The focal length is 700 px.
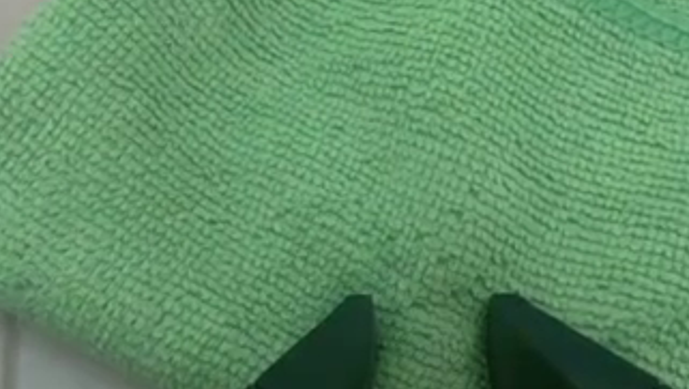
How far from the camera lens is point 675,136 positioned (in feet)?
0.363

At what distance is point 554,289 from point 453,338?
0.017 metres

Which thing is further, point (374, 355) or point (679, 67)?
point (679, 67)

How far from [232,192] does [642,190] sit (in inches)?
2.51

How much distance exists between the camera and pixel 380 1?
0.400 feet

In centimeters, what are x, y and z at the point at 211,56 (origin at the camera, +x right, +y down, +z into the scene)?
(-2.2, -2.3, 11.7)

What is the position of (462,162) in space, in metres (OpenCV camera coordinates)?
(0.019, -0.005, 0.109)

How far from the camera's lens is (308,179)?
110 millimetres

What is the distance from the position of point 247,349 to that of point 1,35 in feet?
0.211

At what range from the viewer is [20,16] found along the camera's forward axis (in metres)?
0.115

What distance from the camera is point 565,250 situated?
104 millimetres

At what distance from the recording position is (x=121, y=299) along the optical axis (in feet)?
0.332

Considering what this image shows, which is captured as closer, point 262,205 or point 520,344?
point 520,344

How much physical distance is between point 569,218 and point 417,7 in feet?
0.146

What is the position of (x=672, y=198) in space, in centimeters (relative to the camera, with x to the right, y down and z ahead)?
(5.1, 0.1, 10.6)

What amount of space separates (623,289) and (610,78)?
3.6 centimetres

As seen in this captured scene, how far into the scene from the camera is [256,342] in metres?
0.101

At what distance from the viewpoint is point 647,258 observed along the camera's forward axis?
0.337ft

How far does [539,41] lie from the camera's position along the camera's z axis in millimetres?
117
